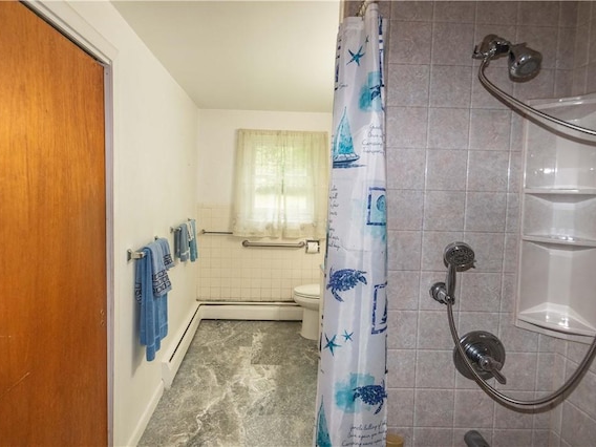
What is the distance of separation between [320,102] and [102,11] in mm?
1844

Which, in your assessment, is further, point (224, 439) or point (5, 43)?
point (224, 439)

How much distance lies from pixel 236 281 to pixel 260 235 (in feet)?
1.91

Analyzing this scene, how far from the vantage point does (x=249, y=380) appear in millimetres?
2221

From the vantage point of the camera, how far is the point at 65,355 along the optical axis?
3.72 feet

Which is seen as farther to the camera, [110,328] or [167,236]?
[167,236]

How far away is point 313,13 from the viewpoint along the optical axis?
143 centimetres

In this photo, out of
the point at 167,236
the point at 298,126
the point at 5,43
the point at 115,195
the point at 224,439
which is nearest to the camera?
the point at 5,43

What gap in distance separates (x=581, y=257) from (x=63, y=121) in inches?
72.5

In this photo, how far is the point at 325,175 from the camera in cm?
315

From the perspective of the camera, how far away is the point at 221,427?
5.88 ft

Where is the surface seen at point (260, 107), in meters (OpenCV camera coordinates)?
(-0.37, -1.16, 3.07)

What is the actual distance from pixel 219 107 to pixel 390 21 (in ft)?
7.89

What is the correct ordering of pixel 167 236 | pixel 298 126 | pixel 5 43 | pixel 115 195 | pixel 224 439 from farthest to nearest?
pixel 298 126, pixel 167 236, pixel 224 439, pixel 115 195, pixel 5 43

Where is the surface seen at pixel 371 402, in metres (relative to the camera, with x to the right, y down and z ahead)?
(0.25, 0.59, 1.01)

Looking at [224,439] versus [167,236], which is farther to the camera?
[167,236]

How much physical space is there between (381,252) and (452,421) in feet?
2.37

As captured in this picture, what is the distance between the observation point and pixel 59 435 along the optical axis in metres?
1.11

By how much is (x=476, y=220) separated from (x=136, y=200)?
1.59 m

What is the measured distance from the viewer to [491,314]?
1.10 meters

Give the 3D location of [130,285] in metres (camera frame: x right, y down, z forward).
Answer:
(-0.85, 0.32, 1.58)

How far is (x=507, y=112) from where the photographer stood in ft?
3.49

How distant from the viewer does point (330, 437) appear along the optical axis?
1008mm
